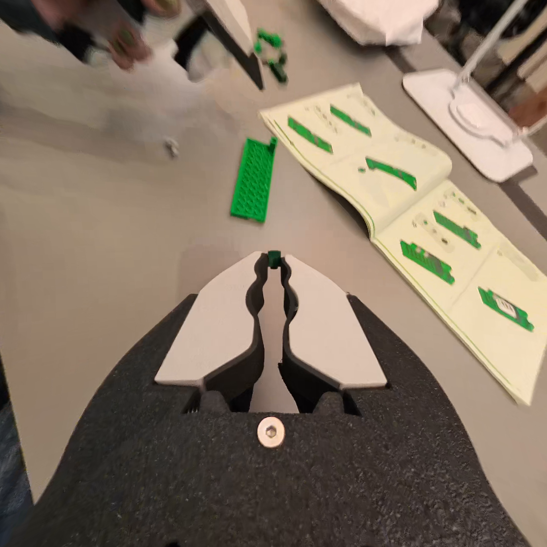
Input: Quick one: depth of the small dark green brick near x=273, y=258?
Output: 0.14 m
Input: Along the viewing direction, how far away is the booklet near x=414, y=222?
Output: 0.26 m
Input: quick check: point x=360, y=161 or point x=181, y=387 closer to cam?
Output: Point x=181, y=387
